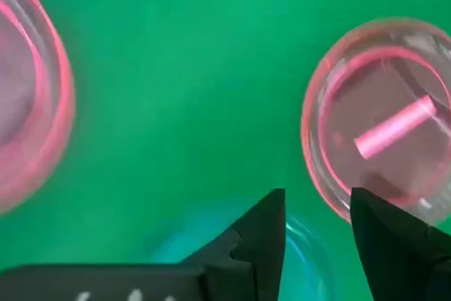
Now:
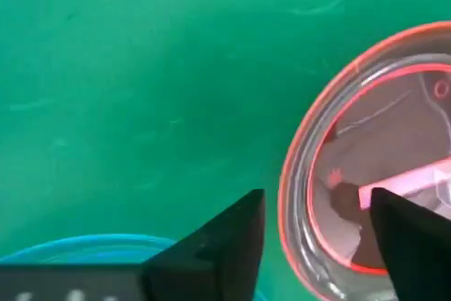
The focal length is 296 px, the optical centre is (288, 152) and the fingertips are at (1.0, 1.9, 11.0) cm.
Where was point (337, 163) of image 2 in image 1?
[336, 125]
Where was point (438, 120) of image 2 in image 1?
[398, 84]
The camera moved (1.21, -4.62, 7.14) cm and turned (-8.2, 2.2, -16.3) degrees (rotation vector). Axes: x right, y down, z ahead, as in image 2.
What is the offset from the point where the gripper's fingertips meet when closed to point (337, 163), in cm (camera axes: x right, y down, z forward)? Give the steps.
Match in image 1: (336, 125)
Lens distortion: small
Corrected for the turn = (336, 125) rotated by (8.2, -2.2, 16.3) degrees = (337, 96)
Parallax in y = 96 - 163 = -67 px
Pixels from centre = 96 - 152 = -56 px
Depth = (focal length * move down - pixels from centre * move ahead) / parallax = (296 * (-4.62) - (-56) * 7.14) / (-67) = (-1367.52 - (-399.84)) / (-67) = -967.68 / (-67) = 14.4 cm
Right of the camera = (x - centre x) * depth / focal length = (337 - 288) * 14.4 / 296 = 2.4 cm
Down from the camera = (y - centre y) * depth / focal length = (163 - 152) * 14.4 / 296 = 0.5 cm
From the fingertips = (right, down, depth) - fingertips = (2.4, 0.5, 14.4) - (1.0, 1.9, 11.0) = (1.4, -1.4, 3.4) cm
Is that point where the fingertips would close? no
